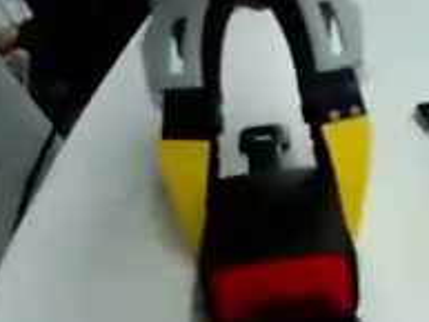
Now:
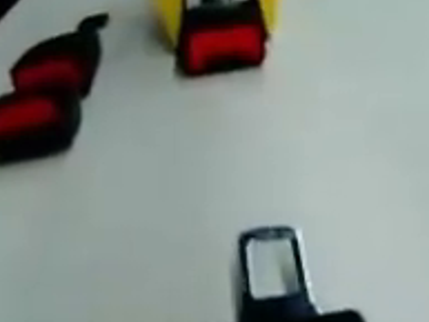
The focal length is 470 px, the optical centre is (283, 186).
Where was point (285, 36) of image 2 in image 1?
out of view
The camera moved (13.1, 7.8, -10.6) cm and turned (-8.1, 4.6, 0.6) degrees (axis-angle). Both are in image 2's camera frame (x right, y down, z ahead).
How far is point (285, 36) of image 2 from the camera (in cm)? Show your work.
Same point in image 1: out of view, so can't triangulate
Depth ≈ 30.8 cm
